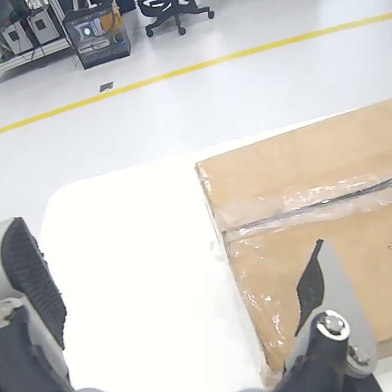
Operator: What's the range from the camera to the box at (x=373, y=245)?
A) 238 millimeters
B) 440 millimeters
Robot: A
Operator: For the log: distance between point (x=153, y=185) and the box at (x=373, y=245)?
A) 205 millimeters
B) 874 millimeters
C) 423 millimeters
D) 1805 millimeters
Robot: C
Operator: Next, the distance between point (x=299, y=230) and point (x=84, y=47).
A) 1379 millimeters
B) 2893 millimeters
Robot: B
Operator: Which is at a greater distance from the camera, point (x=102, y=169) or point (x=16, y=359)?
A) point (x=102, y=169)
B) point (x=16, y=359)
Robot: A
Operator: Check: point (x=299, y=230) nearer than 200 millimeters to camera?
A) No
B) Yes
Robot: A
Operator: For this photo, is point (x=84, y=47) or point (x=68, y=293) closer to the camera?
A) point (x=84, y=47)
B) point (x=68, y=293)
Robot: B
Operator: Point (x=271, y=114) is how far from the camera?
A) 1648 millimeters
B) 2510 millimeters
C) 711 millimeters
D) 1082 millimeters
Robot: A
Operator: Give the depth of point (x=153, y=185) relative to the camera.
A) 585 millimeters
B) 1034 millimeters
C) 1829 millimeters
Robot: A
